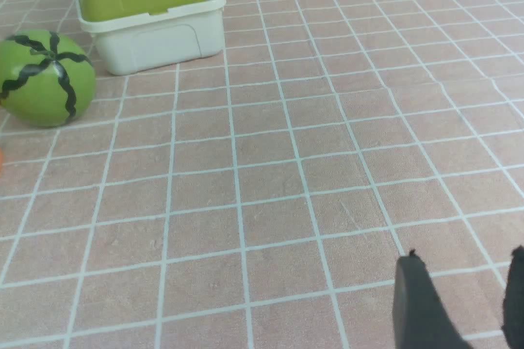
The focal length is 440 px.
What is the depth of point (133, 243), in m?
0.278
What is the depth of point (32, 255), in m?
0.275
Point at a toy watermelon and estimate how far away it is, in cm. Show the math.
Pixel: (42, 77)
Opposite edges: (0, 101), (84, 52)
Size in pixels = √((84 − 0)² + (101 − 52)²) = 97 px
True size ≈ 7.4 cm
Depth = focal length × true size / size in pixels = 440 × 7.4 / 97 = 33.6 cm
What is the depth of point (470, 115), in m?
0.350
